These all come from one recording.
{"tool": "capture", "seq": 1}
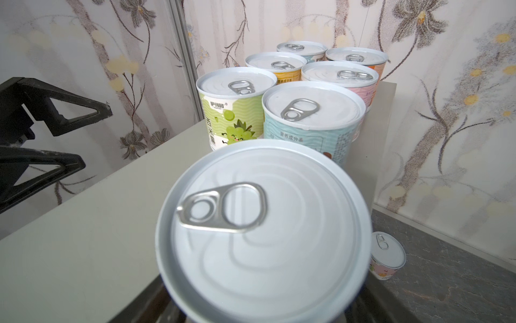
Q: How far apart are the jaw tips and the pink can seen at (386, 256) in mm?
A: 427mm.
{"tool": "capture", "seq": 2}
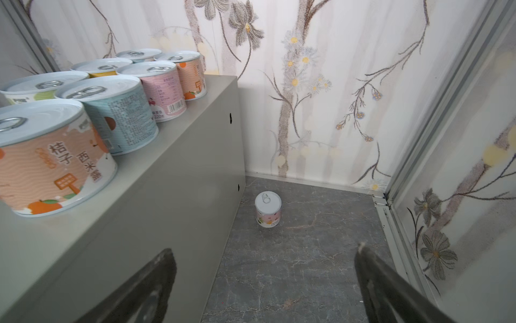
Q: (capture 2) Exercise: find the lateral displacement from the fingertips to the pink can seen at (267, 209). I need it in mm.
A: Right: 14mm.
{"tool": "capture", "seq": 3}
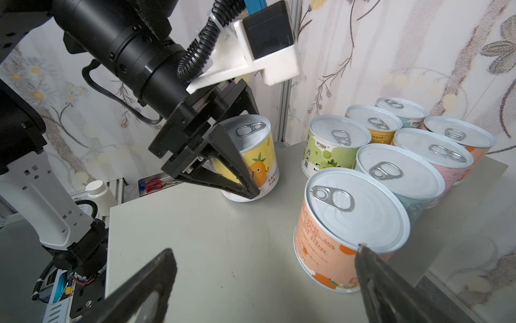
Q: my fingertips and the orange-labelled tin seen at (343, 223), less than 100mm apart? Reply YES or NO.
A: YES.
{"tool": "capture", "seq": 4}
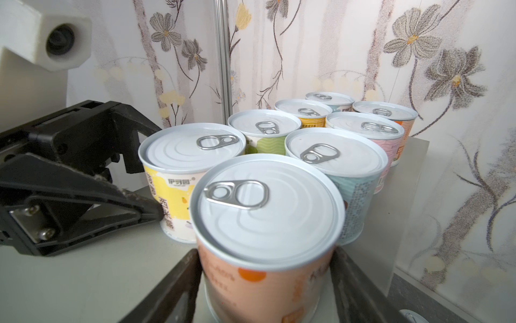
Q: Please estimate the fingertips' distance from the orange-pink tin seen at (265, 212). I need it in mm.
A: 33mm.
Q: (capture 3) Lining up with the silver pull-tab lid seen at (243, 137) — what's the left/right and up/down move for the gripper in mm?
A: Left: 19mm, up: 17mm.
